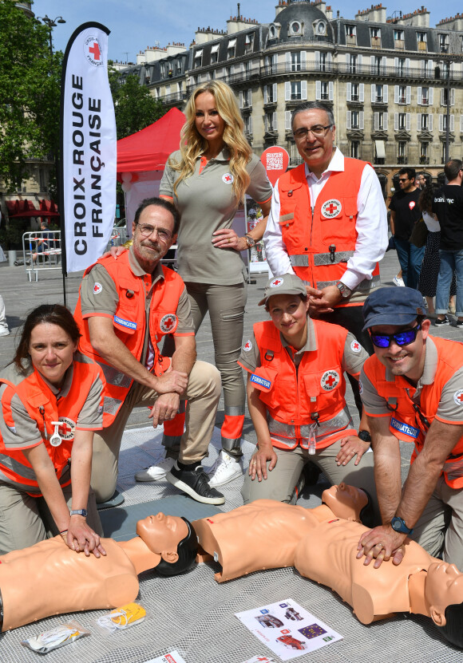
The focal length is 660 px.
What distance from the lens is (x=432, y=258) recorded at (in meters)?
8.95

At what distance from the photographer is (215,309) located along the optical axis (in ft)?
12.6

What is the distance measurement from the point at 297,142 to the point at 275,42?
60179 mm

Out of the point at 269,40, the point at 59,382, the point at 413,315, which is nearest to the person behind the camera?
the point at 413,315

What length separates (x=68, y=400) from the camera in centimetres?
283

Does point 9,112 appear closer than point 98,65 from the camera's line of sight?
No

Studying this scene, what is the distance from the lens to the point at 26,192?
56844mm

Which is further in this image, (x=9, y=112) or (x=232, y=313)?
(x=9, y=112)

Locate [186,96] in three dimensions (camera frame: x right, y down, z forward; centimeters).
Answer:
(-461, -2409, 6731)

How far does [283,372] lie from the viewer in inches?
131

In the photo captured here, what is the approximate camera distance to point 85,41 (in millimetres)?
4820

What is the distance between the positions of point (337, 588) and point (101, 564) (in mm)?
908

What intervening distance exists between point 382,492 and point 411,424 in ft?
0.98

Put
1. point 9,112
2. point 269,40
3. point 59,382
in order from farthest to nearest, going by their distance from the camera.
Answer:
point 269,40, point 9,112, point 59,382

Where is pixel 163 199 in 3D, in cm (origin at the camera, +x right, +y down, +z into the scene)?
(-37, -71, 353)

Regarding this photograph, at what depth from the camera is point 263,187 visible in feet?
13.3

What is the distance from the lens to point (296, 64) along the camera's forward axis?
186 feet

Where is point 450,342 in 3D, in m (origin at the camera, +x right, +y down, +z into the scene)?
(0.85, 0.04, 2.54)

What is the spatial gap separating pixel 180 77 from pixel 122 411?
70.4 meters

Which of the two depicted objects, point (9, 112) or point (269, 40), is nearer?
point (9, 112)

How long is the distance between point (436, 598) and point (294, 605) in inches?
22.0

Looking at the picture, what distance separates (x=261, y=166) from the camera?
3986 mm

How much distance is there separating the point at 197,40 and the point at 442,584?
71.3m
